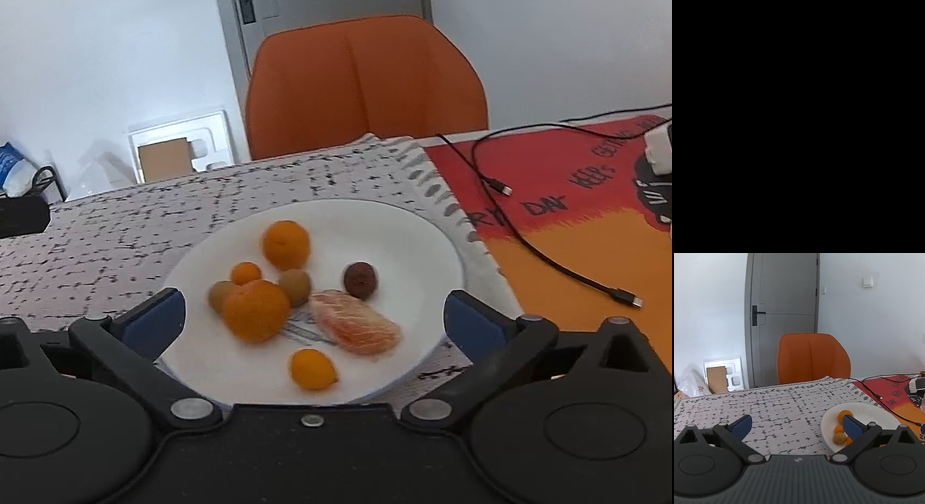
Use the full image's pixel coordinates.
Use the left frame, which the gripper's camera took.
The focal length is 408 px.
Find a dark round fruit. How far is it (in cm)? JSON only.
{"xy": [361, 279], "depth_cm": 26.9}
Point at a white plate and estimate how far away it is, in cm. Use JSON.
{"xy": [415, 238], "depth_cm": 28.8}
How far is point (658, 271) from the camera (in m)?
0.236
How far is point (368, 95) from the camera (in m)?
0.801
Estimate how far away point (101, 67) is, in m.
1.585
